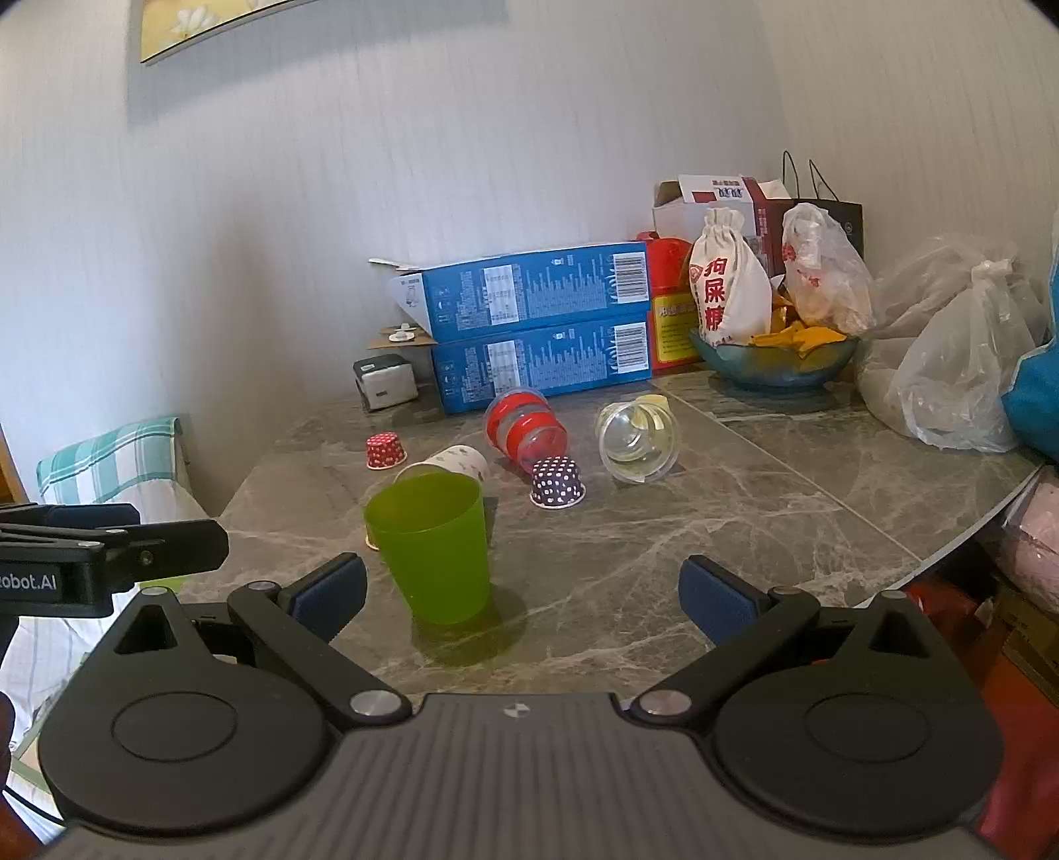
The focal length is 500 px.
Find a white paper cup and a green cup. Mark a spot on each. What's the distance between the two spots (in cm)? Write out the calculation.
White paper cup: pixel (461, 458), depth ≈ 41.5 cm
Green cup: pixel (414, 506), depth ≈ 31.5 cm
Gap across the image ≈ 3.4 cm
Depth gap = 41.5 - 31.5 = 10.0 cm
Distance = sqrt(gap across the image^2 + depth gap^2) = sqrt(3.4^2 + 10.0^2) = 10.6 cm
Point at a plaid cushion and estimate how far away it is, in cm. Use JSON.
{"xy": [134, 461], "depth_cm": 75.0}
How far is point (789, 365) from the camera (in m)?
0.52
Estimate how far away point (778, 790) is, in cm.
3.6
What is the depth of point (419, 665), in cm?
27.5
